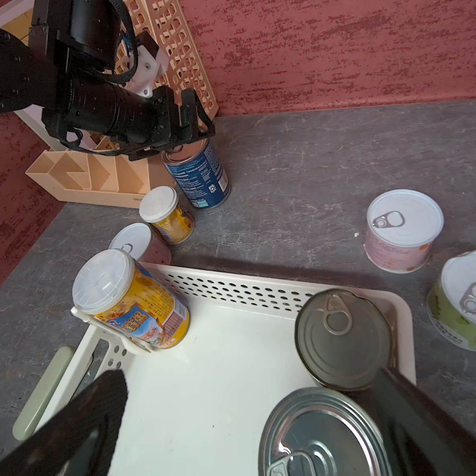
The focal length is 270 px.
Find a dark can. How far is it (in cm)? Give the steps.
Pixel: (192, 162)
Edges: (179, 185), (220, 163)
Apparent size = sqrt((220 - 179)^2 + (185 - 163)^2) = 47 px
True size: about 7.8 cm
Distance = focal length * true size / apparent size = 270 * 7.8 / 47 = 44.8 cm
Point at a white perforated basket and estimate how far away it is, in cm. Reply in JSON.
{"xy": [206, 389], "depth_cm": 32.3}
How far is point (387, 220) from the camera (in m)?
0.310
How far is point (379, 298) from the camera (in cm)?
24.5
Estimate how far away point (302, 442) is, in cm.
18.4
